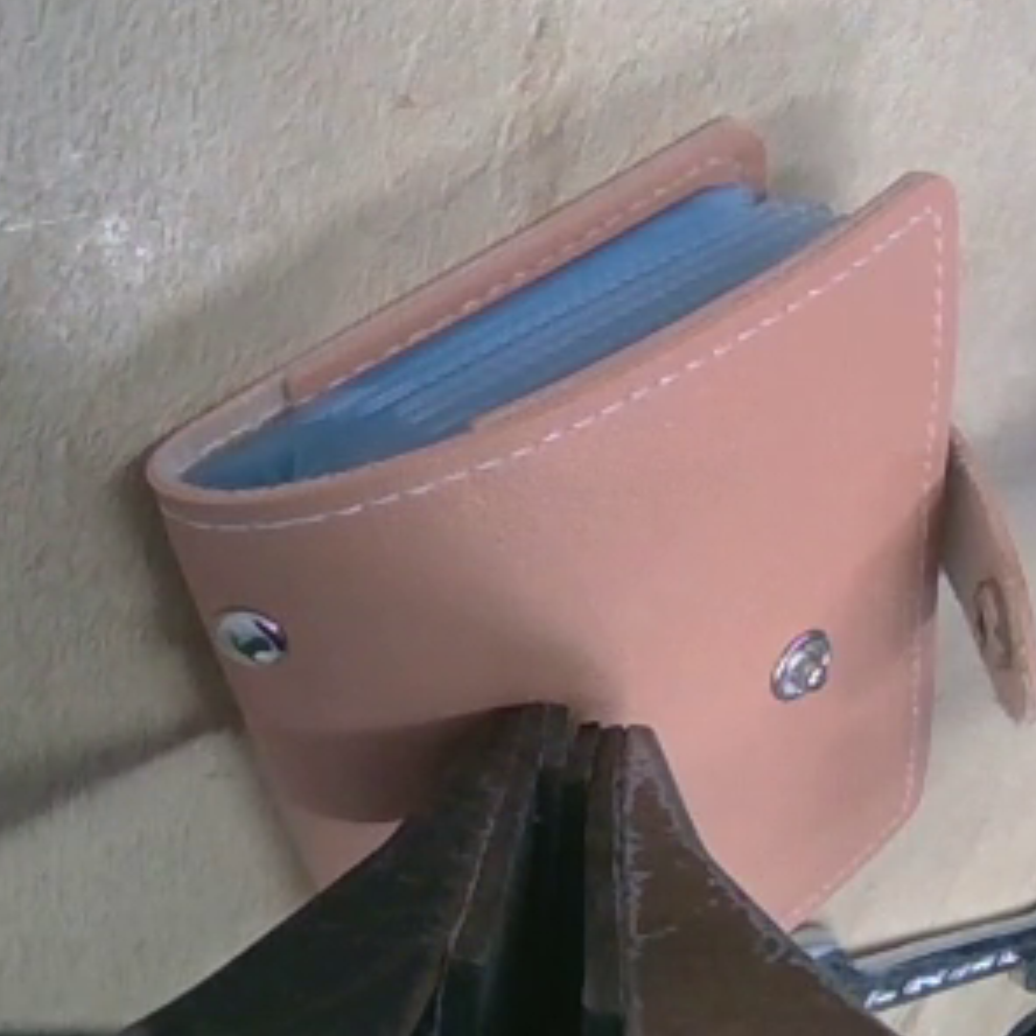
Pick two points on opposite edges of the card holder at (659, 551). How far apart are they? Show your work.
Physical size ~ 8.0 cm
Edge pixels: (268, 790), (946, 417)
Size in pixels = sqrt((946 - 268)**2 + (790 - 417)**2) = 774 px
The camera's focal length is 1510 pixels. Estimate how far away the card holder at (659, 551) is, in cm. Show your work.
Depth = focal length * physical size / size in pixels = 1510 * 8.0 / 774 = 15.6 cm
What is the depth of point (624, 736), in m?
0.13
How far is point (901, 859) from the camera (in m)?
0.29
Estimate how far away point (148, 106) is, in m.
0.11
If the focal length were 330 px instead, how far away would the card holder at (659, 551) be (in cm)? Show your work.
Depth = focal length * physical size / size in pixels = 330 * 8.0 / 774 = 3.4 cm
